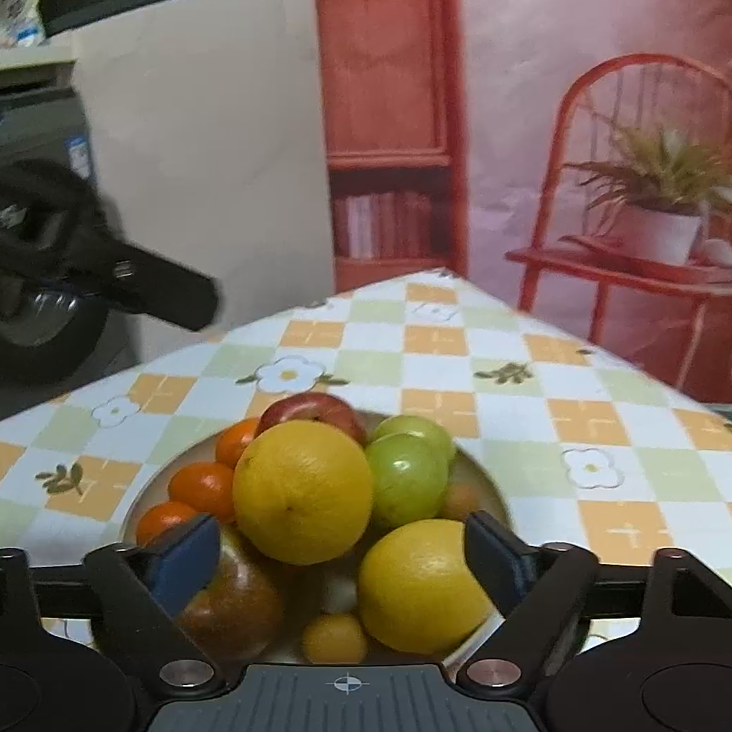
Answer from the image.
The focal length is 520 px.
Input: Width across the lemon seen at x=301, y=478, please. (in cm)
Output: My estimate is 5.1 centimetres.
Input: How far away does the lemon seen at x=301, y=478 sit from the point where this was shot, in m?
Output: It's 0.181 metres away.
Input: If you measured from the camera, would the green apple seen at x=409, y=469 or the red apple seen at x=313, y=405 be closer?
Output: The green apple, I think.
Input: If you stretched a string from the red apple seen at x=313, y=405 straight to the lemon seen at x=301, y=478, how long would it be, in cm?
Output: Straight line: 9.0 centimetres.
